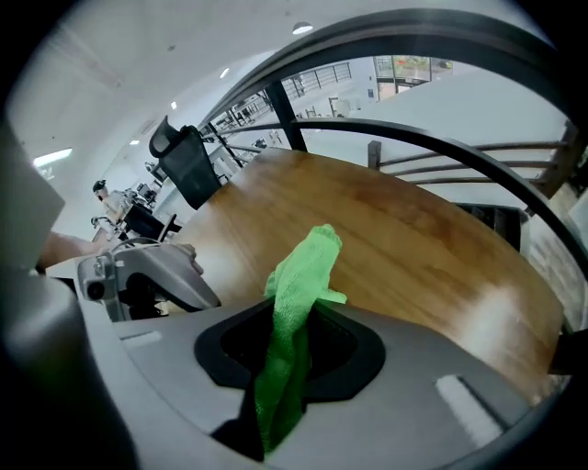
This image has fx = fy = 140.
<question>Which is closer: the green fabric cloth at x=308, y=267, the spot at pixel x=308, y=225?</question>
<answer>green fabric cloth at x=308, y=267</answer>
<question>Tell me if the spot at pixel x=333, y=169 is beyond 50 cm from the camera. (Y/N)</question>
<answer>N</answer>
